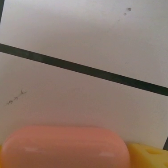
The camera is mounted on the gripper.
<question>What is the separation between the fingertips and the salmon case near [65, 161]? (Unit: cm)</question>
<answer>2.1 cm</answer>
